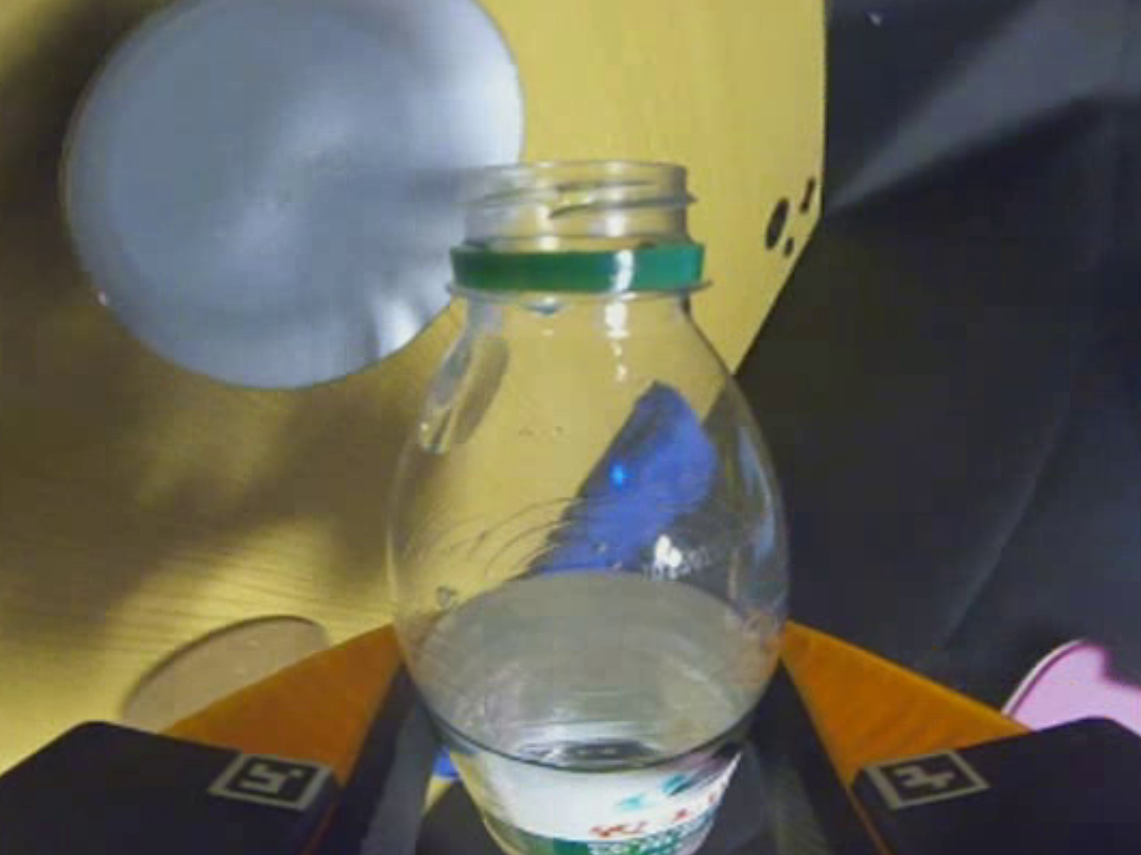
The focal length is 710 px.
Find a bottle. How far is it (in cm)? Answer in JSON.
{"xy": [582, 511], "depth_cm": 9.4}
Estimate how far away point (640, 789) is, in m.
0.104
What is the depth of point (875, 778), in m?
0.077
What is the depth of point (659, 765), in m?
0.102
